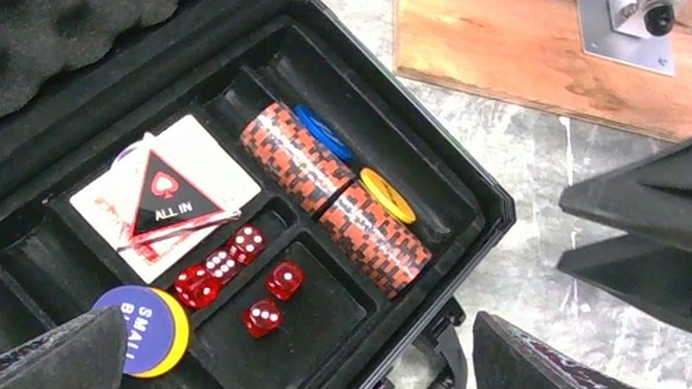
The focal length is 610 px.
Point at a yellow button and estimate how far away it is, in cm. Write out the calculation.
Location: (388, 197)
Edge pixels: (361, 170), (414, 222)
Span in pixels = sqrt((414 - 361)^2 + (222 - 170)^2) = 74 px
Real span: about 4.8 cm
Depth = focal length * real span / span in pixels = 610 * 4.8 / 74 = 39.6 cm
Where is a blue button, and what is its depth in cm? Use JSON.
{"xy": [323, 131], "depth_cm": 40.5}
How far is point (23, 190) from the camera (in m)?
0.318
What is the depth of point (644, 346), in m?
0.461
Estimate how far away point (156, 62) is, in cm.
34.2
